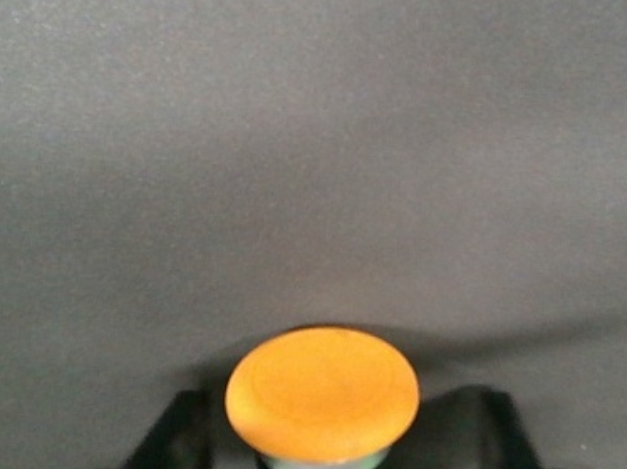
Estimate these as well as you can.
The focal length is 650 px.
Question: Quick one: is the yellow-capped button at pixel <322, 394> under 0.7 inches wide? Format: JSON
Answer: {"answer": false}

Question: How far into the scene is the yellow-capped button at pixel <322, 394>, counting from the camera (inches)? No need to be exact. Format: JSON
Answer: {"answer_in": 5}

